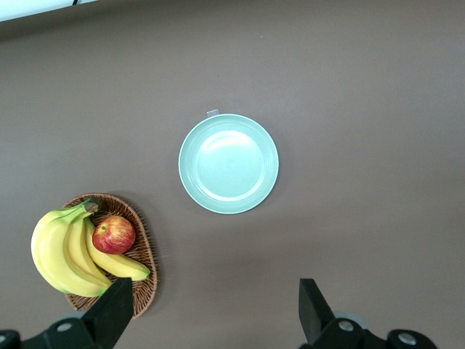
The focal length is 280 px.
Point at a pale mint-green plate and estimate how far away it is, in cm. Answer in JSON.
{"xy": [228, 154], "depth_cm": 57.3}
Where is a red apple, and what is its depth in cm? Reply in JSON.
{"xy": [113, 238], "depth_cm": 53.0}
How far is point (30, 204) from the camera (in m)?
0.611
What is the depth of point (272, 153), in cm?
55.5
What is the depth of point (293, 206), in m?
0.577
